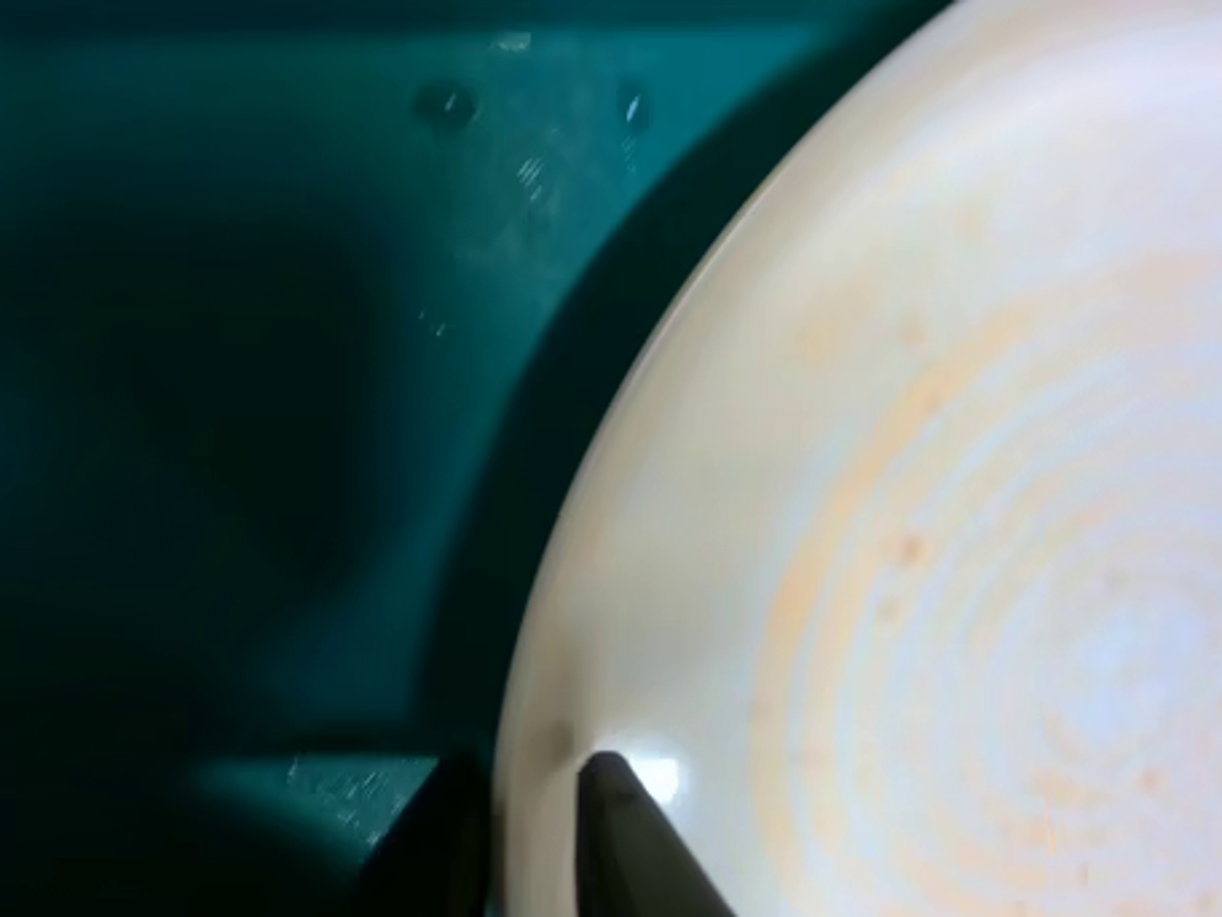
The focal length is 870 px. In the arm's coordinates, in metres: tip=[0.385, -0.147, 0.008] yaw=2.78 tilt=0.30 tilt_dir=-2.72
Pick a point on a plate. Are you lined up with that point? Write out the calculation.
Plate: pixel (955, 620)
Spot straight below the gripper: (508, 744)
Gap right in the picture ~ 0.063 m
Gap up in the picture ~ 0.010 m
Picture right, in the arm's axes = (cos(yaw), sin(yaw)) = (cos(2.78), sin(2.78)) = (-0.935, 0.354)
Picture up, in the arm's axes = (-sin(yaw), cos(yaw)) = (-0.354, -0.935)
Move = gap right * picture right + gap up * picture up = 0.063 * (-0.935, 0.354) + 0.010 * (-0.354, -0.935) = (-0.062, 0.013) m
Target = tip + move = (0.385, -0.147) + (-0.062, 0.013) = (0.323, -0.134) m
Length of the move = sqrt((-0.062)**2 + 0.013**2) = 0.063 m
Lined up (within 0.02 m)? 0.063 >= 0.02, so no
